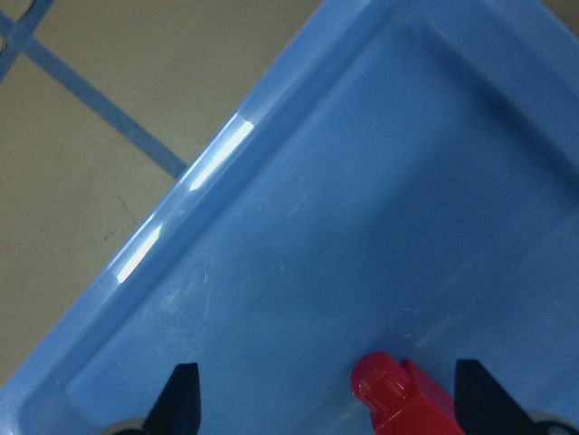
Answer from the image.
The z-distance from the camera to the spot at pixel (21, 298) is 9.1 in.
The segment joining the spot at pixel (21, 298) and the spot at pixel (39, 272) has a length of 0.8 in.
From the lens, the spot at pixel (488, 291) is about 8.4 in away.
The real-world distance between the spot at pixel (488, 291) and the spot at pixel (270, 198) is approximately 4.8 in.
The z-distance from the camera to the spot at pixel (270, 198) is 8.3 in.
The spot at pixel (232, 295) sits 8.8 in from the camera.
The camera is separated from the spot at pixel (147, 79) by 8.0 in.
